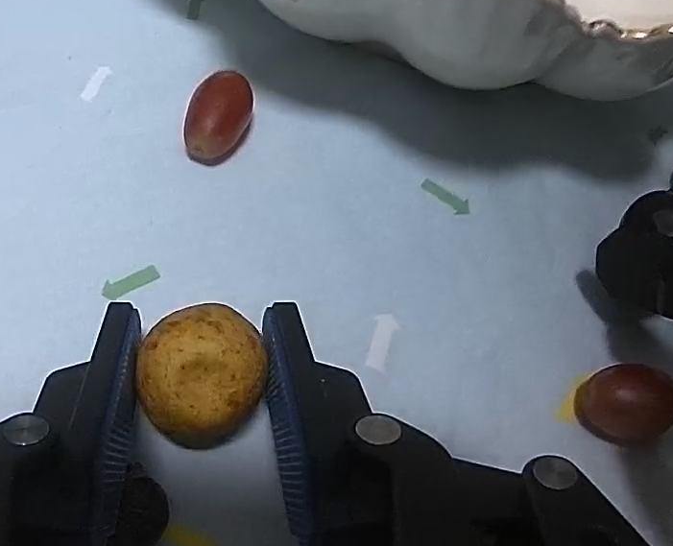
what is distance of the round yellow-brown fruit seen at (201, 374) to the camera 10.7 centimetres.
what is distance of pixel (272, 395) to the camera 11.3 centimetres.
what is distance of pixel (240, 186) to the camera 15.6 centimetres.
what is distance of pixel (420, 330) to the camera 14.5 centimetres.
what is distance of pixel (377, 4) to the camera 13.4 centimetres.
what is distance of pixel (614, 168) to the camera 18.5 centimetres.
